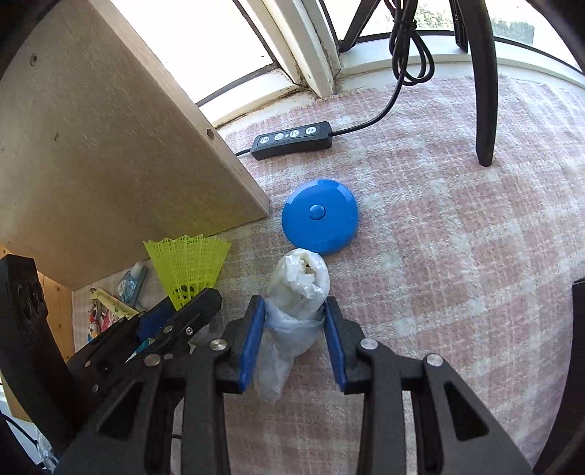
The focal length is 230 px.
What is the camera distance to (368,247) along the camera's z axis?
13.2cm

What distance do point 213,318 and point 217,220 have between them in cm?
7.6

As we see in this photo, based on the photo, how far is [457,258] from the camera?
108 millimetres

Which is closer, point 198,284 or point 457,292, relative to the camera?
point 457,292

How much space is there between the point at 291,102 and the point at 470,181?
0.174 meters

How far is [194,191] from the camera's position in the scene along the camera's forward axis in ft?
0.437

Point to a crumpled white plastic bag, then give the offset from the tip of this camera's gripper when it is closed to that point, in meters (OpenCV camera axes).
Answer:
(294, 303), offset (0.000, -0.006, -0.018)

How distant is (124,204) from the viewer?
0.433ft

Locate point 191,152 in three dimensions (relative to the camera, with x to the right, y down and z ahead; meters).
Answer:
(-0.056, -0.050, 0.107)

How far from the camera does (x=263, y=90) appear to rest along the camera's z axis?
191mm

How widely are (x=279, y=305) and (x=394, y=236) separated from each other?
0.259 feet

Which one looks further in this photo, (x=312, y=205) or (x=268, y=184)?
(x=268, y=184)

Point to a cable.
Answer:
(293, 141)

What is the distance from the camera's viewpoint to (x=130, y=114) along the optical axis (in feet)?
0.254

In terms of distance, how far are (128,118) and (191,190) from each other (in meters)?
0.064

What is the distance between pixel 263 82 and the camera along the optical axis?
0.192 metres

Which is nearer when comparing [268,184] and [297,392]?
[297,392]

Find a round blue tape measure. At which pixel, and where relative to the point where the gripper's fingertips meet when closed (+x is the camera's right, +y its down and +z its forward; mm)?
[320, 216], offset (15, -53, 4)

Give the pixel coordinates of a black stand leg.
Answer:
(485, 80)

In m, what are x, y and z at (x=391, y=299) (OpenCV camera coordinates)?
(0.056, 0.032, 0.118)

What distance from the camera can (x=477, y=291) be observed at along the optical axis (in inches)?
3.85
